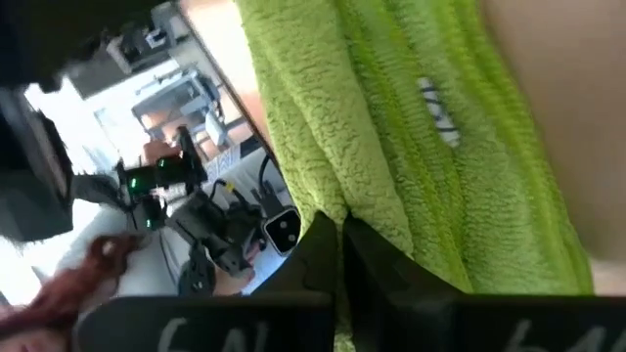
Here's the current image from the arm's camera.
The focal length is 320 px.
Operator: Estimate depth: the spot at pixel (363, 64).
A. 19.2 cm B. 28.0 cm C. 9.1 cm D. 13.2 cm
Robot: C. 9.1 cm
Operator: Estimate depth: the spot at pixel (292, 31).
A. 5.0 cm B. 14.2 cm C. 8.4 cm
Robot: C. 8.4 cm
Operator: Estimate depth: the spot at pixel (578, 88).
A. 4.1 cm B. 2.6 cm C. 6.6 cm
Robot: C. 6.6 cm
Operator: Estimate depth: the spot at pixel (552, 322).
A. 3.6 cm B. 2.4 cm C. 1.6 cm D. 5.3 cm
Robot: A. 3.6 cm
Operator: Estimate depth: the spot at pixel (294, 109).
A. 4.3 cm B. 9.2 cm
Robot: B. 9.2 cm
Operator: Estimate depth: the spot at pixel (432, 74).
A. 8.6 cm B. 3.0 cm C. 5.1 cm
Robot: A. 8.6 cm
